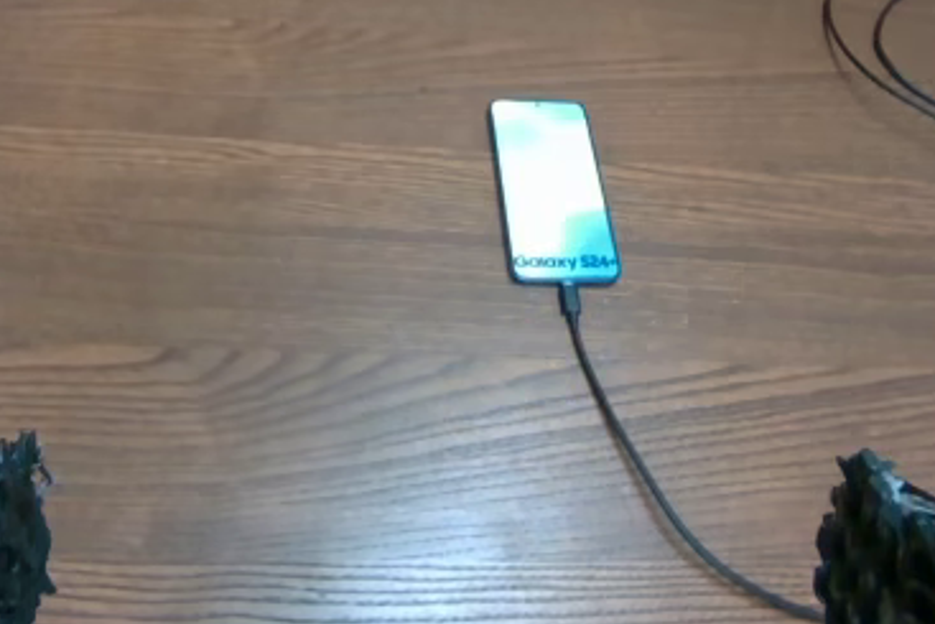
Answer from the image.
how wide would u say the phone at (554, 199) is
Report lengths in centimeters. 7.7 centimeters
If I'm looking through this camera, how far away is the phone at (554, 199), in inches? 22.9 inches
